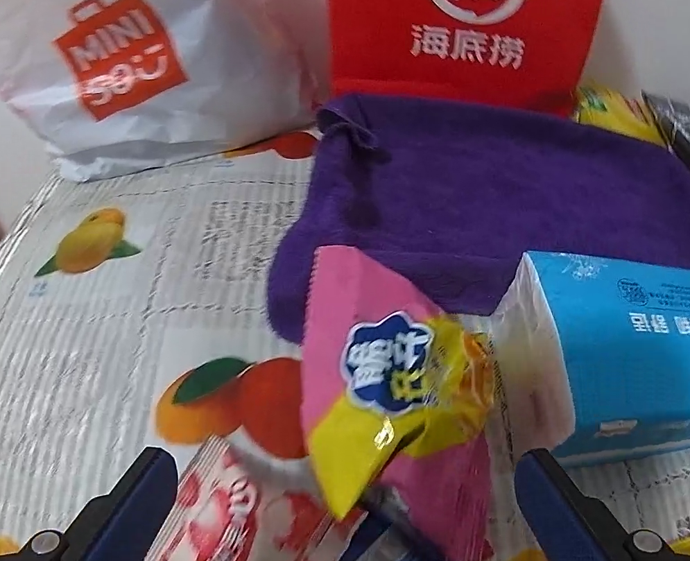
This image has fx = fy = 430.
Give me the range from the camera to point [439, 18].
29.4 centimetres.

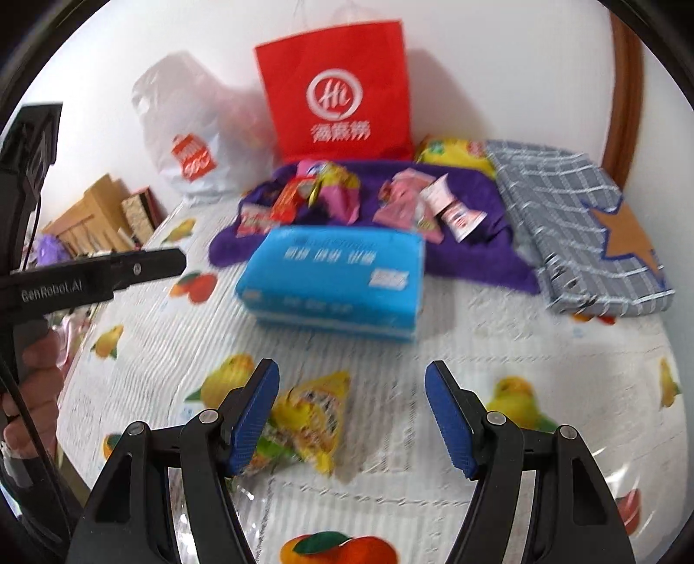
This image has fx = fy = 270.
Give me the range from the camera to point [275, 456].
17.1 centimetres.

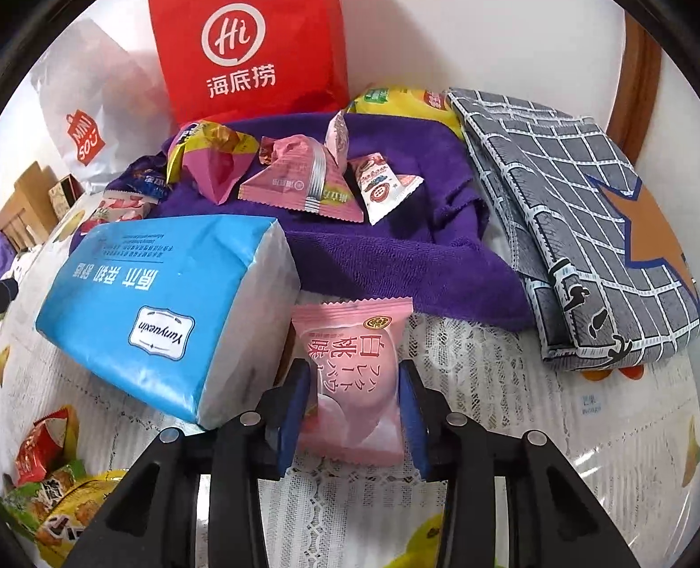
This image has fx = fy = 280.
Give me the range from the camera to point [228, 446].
6.0 centimetres.

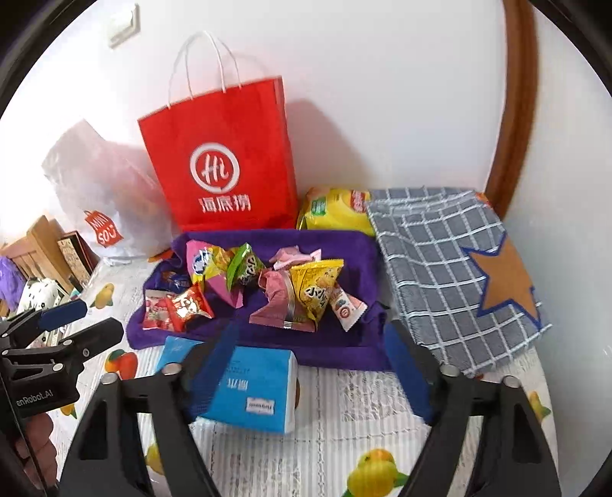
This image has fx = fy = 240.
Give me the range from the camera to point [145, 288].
30.4 centimetres.

